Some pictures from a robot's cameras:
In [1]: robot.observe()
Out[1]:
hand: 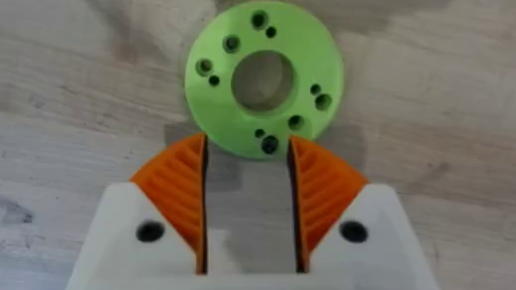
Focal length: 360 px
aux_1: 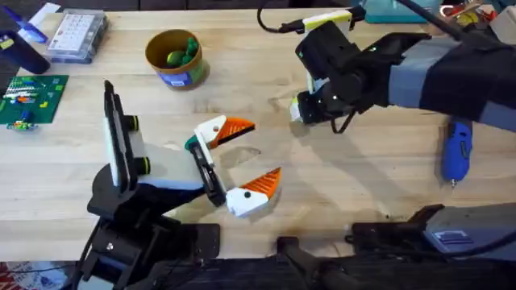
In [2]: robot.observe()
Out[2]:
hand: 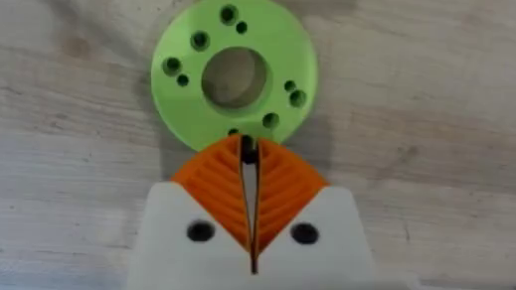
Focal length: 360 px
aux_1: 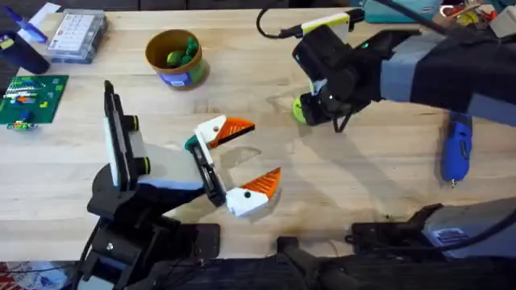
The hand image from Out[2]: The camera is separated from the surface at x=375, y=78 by 0.22 metres.
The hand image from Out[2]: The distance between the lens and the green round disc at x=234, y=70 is 0.20 metres.
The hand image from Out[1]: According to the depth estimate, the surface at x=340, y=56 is 0.20 metres from the camera.
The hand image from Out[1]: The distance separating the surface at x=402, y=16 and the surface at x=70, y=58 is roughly 0.19 metres.
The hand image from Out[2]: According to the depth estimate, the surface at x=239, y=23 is 0.19 metres from the camera.
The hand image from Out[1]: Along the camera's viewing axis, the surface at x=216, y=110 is 0.20 metres out.
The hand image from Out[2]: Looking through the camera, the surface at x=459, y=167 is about 0.26 metres away.
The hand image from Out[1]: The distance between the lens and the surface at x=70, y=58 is 0.21 metres.
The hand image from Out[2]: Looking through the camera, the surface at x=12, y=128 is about 0.20 metres away.
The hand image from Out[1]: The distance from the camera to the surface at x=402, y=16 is 0.22 metres.
